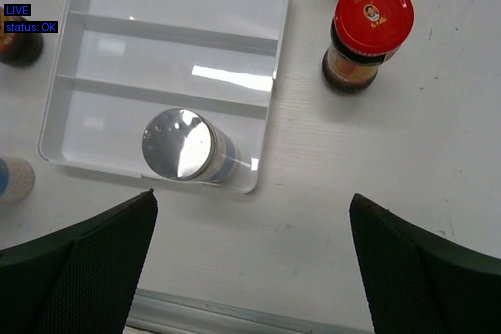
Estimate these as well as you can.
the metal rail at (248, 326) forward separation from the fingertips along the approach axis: 1.4 centimetres.
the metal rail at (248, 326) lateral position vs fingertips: Left 1.5 centimetres.
